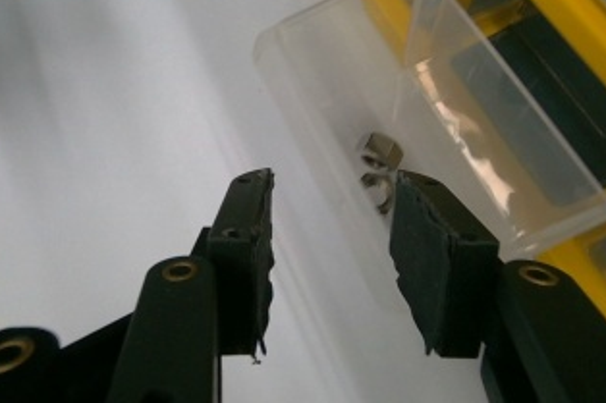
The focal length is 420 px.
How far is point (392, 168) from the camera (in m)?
0.243
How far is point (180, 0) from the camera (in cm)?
31.0
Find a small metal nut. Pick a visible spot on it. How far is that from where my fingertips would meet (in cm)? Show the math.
Where the fingertips would meet: pixel (323, 195), depth ≈ 11.2 cm
Small metal nut: pixel (381, 151), depth ≈ 24.6 cm
Ahead = object depth − fingertip depth = 24.6 − 11.2 = 13.4 cm
Right of the fingertips ≈ 4.4 cm
Down from the fingertips ≈ -1.8 cm
Straight-line distance = √(ahead² + right² + down²) = √(13.4² + 4.4² + (-1.8)²) = 14.2 cm
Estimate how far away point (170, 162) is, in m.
0.268
